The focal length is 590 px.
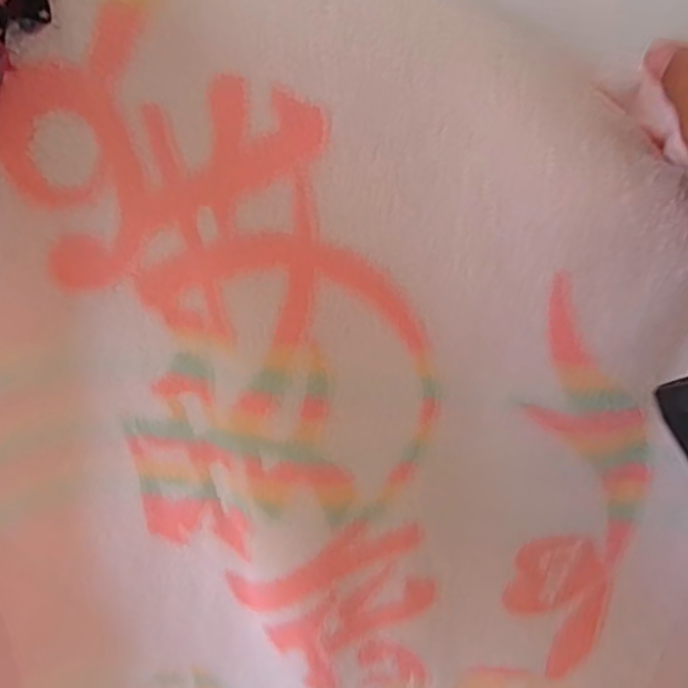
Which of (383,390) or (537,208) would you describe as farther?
(383,390)

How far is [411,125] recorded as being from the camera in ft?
0.898

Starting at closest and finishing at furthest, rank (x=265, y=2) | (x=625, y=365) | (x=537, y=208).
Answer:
(x=265, y=2), (x=537, y=208), (x=625, y=365)

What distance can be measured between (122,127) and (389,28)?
4.71 inches

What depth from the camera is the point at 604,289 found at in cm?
30.5

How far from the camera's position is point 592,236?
294 mm

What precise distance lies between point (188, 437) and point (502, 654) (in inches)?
10.96

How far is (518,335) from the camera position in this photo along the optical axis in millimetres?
314

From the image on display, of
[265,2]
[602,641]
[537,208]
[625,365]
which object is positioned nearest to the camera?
[265,2]

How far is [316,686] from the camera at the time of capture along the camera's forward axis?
392mm

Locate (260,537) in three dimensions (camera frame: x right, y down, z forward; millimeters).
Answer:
(-51, 117, 347)

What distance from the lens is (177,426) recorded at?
1.073ft

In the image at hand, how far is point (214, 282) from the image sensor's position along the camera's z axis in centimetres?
28.9

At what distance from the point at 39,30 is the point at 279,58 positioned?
0.320 ft

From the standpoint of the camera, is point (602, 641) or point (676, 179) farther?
point (602, 641)

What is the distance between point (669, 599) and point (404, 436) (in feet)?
0.680

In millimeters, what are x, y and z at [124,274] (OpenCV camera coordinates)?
(-109, -34, 289)

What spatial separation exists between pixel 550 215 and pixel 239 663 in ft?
1.180

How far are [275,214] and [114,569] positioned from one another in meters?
0.256

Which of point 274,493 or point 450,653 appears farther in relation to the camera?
point 450,653

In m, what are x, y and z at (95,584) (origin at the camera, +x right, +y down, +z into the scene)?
(-0.165, 0.160, 0.368)

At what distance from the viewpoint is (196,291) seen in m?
0.293

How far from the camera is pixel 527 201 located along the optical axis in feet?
0.938
